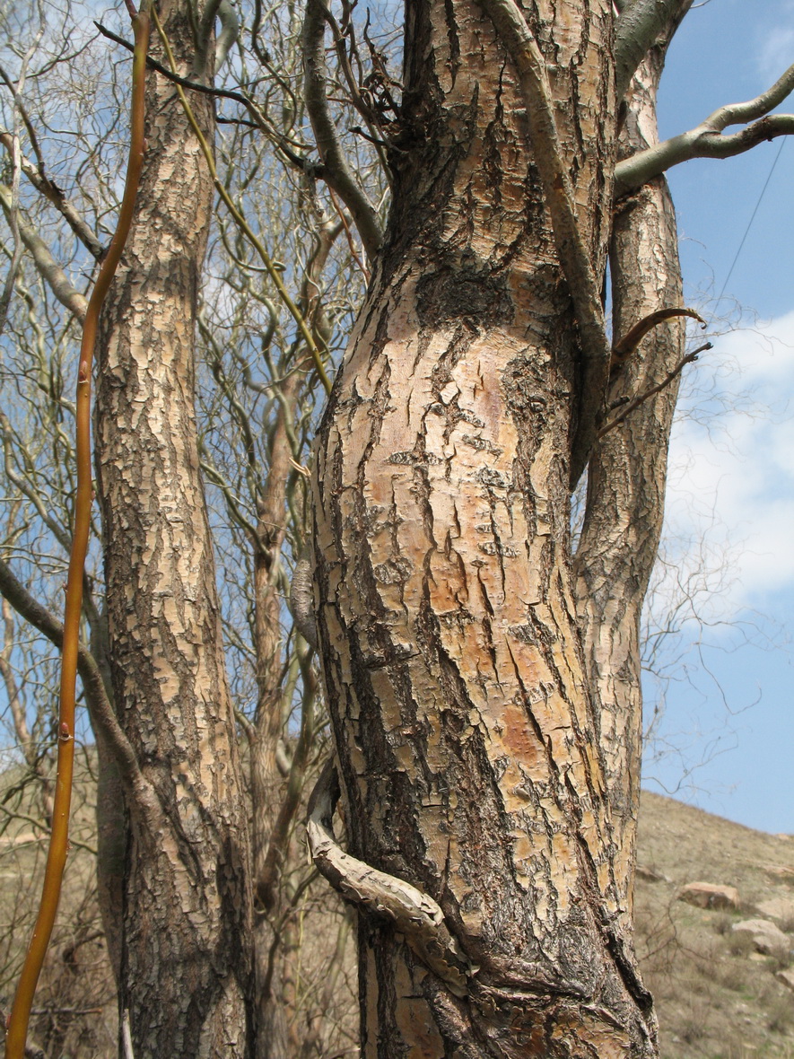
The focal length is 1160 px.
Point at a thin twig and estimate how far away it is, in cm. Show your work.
Pixel: (652, 389)
Endpoints: (598, 436), (710, 342)
Apparent span = sqrt((710 - 598)^2 + (436 - 342)^2) = 146 px
Real span ≈ 13.8 cm
Depth = focal length * real span / apparent span = 1160 * 13.8 / 146 = 109.6 cm
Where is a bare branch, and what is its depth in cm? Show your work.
Pixel: (382, 890)
Endpoints: (310, 800), (466, 994)
Apparent span = sqrt((466 - 310)^2 + (994 - 800)^2) = 249 px
Real span ≈ 18.5 cm
Depth = focal length * real span / apparent span = 1160 * 18.5 / 249 = 86.2 cm
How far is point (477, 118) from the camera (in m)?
1.04
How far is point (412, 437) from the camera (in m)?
0.95
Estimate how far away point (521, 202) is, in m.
1.03
